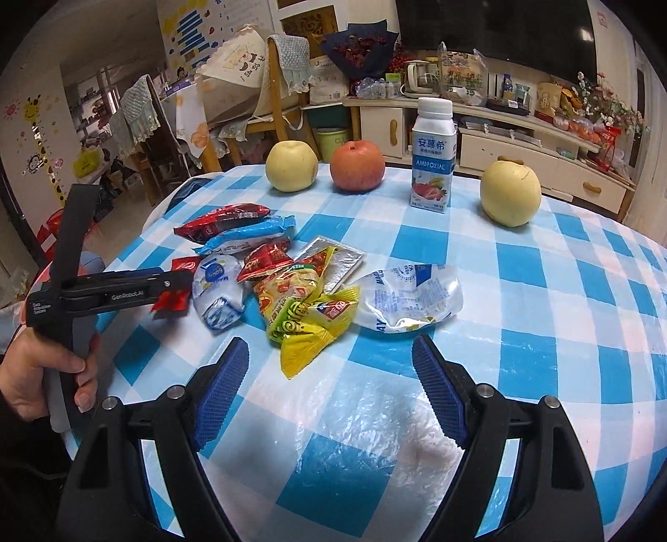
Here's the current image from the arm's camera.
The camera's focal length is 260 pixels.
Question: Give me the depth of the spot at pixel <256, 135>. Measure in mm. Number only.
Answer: 1595

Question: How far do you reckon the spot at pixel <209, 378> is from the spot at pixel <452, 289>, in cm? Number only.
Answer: 16.0

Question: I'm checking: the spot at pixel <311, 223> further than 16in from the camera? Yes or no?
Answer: no

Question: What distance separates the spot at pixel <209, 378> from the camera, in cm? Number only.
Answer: 8.1

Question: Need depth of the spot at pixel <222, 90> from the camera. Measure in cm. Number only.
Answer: 107.5

